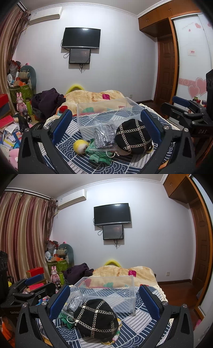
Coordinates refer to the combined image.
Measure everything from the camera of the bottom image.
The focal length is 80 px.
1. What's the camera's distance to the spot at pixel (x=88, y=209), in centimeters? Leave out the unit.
155.6
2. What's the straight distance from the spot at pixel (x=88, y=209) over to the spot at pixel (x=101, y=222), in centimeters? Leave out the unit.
49.7
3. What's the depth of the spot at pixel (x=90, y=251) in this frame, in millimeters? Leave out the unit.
1760
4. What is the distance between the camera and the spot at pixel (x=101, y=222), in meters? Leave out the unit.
1.498
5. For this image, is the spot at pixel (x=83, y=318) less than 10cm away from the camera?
No
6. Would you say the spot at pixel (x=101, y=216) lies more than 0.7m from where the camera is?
Yes
